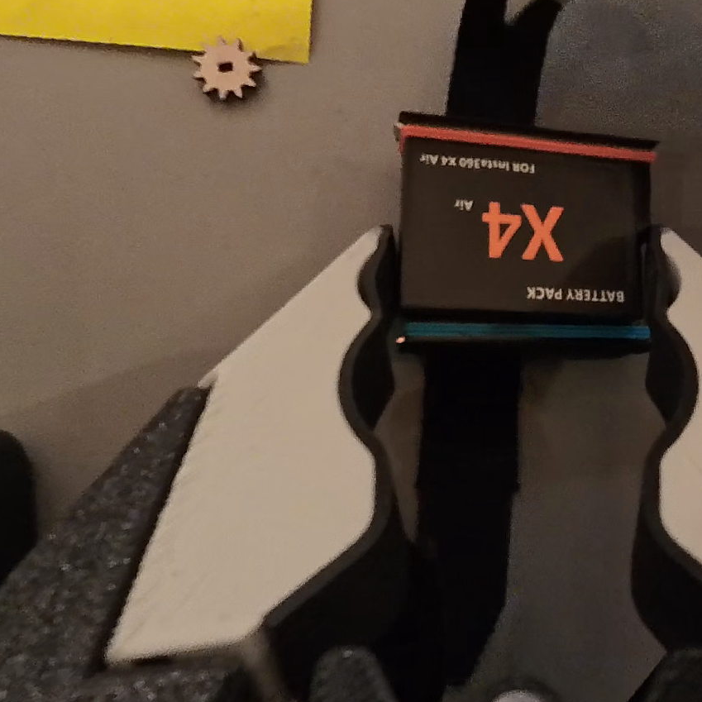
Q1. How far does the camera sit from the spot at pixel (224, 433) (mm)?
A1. 92 mm

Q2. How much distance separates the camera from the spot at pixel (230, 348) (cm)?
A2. 15.8 cm

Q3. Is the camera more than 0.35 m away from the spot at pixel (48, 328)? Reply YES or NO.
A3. NO

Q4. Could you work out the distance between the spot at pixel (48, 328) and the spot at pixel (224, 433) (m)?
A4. 0.085 m

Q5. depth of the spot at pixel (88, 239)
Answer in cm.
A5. 16.3 cm

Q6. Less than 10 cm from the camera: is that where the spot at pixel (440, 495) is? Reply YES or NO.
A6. NO

